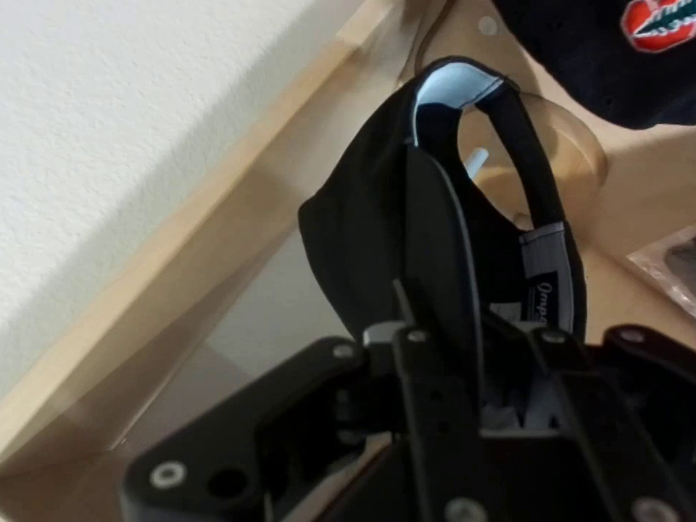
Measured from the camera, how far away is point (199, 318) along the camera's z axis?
1.488 feet

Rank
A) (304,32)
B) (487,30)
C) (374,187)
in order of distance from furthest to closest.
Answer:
(304,32), (487,30), (374,187)

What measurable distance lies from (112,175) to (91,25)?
0.609ft

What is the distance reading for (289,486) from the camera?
0.109 m

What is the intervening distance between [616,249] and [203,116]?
0.463 m

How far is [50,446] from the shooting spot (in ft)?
1.063

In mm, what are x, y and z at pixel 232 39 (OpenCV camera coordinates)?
(-136, -260, 621)

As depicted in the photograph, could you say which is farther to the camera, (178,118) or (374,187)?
(178,118)

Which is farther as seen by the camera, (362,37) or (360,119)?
(360,119)

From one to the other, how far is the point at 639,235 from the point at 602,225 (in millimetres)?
35

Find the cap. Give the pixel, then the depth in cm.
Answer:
(441, 217), 15.2 cm

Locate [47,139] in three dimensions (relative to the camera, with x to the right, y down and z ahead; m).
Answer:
(-0.325, -0.131, 0.568)

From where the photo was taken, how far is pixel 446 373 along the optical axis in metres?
0.107

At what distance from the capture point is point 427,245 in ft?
0.515

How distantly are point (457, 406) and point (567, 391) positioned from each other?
0.071 feet

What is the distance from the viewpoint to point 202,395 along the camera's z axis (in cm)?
52.4

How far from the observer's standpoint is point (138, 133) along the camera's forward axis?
1.906 feet

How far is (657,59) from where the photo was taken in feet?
1.017
